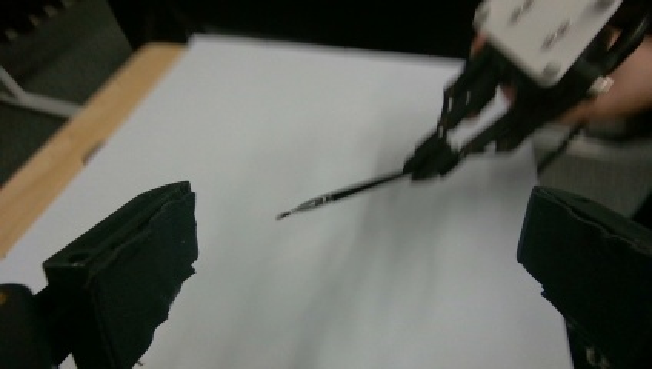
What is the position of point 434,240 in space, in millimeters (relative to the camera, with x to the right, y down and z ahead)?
(102, 53, 315)

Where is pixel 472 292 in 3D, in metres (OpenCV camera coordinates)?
(0.126, 0.093, 0.285)

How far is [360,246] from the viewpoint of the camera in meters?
0.313

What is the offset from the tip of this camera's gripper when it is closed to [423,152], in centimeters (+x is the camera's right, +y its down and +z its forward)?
(6.3, -3.1, 13.3)

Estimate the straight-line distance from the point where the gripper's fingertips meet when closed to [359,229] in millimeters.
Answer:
214

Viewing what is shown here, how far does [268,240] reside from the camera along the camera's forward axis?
1.047 ft

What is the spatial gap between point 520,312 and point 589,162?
3.823 feet

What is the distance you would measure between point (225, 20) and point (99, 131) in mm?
1028

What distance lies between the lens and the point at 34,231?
334 mm

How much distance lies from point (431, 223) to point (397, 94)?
0.196m

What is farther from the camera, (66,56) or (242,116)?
(66,56)

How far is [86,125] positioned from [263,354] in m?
0.402

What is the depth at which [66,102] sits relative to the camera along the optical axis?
56.58 inches

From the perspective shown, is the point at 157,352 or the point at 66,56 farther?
the point at 66,56

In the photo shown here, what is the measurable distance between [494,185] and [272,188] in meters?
0.234

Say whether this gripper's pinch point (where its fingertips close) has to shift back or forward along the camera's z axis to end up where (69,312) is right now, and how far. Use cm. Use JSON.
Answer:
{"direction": "back", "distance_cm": 5.7}

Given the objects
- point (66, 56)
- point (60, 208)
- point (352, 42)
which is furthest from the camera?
point (66, 56)

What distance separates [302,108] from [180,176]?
16.9 centimetres

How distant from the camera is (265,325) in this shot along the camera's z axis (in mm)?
273

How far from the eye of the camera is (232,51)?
0.512m

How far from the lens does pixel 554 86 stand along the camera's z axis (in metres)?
0.198

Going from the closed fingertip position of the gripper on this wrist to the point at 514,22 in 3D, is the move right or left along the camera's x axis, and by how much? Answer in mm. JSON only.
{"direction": "right", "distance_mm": 82}

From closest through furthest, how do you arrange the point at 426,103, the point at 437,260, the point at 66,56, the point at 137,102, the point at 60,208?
the point at 437,260 < the point at 60,208 < the point at 426,103 < the point at 137,102 < the point at 66,56

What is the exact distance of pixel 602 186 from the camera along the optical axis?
3.568 ft

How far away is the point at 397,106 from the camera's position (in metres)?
0.426

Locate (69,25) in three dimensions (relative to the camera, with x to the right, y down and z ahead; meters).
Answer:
(-1.415, -0.882, 1.830)

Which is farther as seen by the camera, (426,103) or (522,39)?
(426,103)
